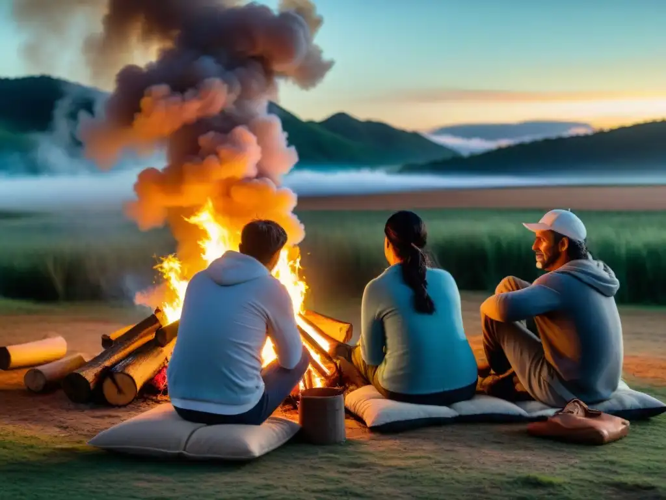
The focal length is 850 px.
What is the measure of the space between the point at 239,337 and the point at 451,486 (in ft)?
5.21

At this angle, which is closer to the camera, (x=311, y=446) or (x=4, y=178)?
(x=311, y=446)

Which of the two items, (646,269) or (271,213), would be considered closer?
(271,213)

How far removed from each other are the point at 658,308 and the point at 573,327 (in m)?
10.1

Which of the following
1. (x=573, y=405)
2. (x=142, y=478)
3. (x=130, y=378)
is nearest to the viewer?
(x=142, y=478)

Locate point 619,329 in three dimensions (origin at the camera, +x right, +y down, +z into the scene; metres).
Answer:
(2.11, 0.59, 6.29)

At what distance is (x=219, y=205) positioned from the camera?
9336 mm

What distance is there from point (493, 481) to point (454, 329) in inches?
61.5

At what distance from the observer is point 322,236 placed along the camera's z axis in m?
24.0

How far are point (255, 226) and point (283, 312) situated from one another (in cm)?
61

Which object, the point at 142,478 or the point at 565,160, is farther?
the point at 565,160

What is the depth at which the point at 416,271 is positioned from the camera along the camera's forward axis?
6.18 meters

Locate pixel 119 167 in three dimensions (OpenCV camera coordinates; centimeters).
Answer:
(-622, -239, 2480)

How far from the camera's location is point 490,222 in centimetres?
2455

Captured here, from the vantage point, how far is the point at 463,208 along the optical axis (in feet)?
90.1

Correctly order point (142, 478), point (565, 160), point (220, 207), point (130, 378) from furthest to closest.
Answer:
point (565, 160), point (220, 207), point (130, 378), point (142, 478)

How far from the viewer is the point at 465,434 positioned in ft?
19.7

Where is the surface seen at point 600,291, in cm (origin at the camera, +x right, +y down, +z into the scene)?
(193, 30, 615)

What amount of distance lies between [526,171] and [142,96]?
1847cm

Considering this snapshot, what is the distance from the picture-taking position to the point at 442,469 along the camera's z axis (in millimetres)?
5168

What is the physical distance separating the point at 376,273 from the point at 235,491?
1545 cm

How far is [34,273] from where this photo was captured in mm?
20125

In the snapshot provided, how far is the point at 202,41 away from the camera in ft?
33.1
